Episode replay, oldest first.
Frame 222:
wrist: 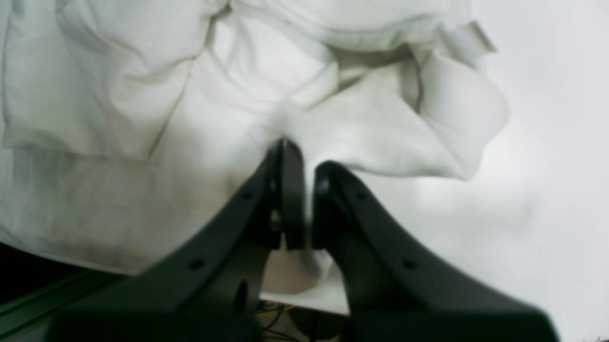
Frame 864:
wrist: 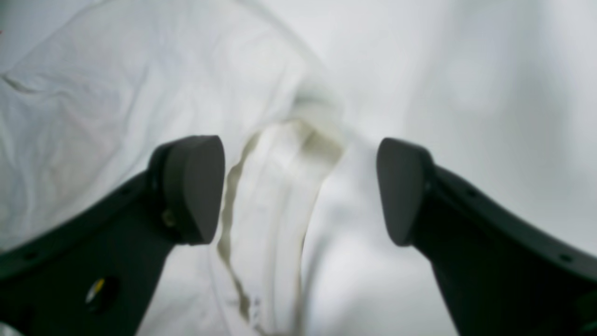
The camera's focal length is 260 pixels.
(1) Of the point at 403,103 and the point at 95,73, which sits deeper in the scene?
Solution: the point at 95,73
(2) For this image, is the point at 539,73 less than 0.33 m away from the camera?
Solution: yes
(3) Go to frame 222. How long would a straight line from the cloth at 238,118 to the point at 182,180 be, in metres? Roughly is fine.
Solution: ~0.05 m
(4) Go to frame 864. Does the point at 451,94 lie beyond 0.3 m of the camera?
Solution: no
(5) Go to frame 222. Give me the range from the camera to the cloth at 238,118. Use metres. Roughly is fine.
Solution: ~0.13 m
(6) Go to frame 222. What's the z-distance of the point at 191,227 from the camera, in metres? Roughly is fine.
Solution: ~0.14 m
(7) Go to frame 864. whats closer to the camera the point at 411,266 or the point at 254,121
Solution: the point at 411,266
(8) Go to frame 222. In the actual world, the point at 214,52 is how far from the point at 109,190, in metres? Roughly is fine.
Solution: ~0.10 m
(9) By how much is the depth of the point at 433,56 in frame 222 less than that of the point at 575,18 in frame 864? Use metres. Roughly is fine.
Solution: 0.03 m
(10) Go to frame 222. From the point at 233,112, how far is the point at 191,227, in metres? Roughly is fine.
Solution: ~0.07 m
